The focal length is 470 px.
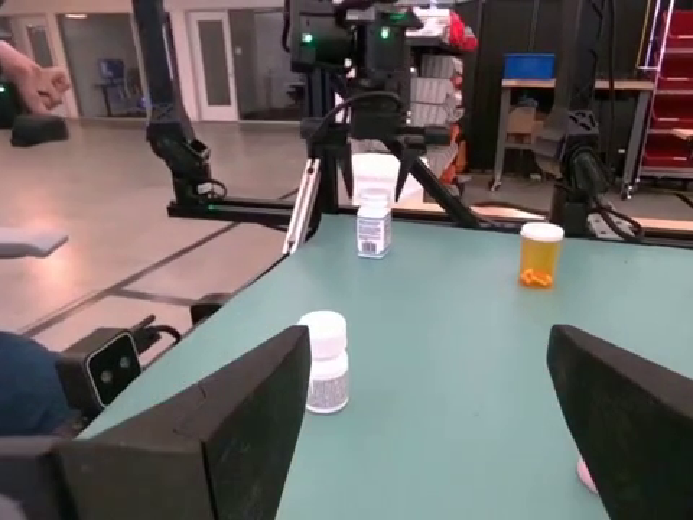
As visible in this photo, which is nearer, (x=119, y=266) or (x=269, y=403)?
(x=269, y=403)

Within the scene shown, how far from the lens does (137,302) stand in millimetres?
2318

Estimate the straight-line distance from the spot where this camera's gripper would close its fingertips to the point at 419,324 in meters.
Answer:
0.35

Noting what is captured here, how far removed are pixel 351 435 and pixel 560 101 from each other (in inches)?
19.42

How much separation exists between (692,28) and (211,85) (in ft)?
13.91

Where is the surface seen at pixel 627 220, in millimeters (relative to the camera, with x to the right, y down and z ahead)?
(391, -55, 619)

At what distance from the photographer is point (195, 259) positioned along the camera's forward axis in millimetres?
2803

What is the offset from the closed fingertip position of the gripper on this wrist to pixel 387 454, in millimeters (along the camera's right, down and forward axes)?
(8, 106, 192)

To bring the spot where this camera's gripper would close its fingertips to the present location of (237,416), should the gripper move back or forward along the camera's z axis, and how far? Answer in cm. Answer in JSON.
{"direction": "back", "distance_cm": 4.0}

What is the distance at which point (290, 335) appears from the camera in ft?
0.32

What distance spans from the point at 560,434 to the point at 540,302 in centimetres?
19.5

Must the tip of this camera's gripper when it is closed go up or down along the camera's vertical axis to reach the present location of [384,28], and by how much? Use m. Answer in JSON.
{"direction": "up", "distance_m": 0.273}

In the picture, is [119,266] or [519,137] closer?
[119,266]

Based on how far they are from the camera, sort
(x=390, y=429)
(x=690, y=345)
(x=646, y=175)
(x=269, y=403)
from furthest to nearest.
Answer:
1. (x=646, y=175)
2. (x=690, y=345)
3. (x=390, y=429)
4. (x=269, y=403)

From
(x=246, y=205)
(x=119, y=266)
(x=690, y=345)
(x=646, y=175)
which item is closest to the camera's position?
(x=690, y=345)

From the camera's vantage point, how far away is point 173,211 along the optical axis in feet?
2.63

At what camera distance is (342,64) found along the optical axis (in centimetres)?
53.0

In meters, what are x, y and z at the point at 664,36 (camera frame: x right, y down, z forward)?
(2.375, -1.667, 3.287)

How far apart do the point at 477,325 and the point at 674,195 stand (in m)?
3.65

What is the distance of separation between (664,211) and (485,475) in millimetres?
3389

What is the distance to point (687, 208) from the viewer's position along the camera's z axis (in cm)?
299.1

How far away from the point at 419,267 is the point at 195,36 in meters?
4.94

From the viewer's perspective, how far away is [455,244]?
632 millimetres

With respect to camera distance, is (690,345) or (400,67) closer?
(690,345)

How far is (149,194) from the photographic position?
4149 mm

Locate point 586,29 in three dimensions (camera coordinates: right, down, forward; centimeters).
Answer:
(29.0, -27.8, 54.0)

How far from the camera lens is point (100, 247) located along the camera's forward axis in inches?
118.29
